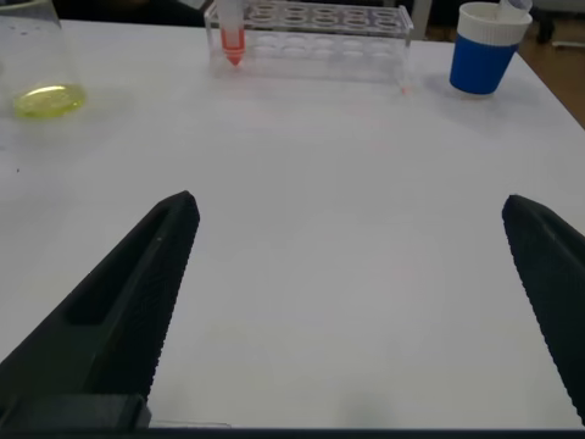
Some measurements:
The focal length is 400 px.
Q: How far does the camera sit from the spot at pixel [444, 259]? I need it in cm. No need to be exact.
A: 29
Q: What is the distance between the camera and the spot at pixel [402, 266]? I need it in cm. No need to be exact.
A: 29
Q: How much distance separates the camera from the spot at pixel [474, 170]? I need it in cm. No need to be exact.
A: 37
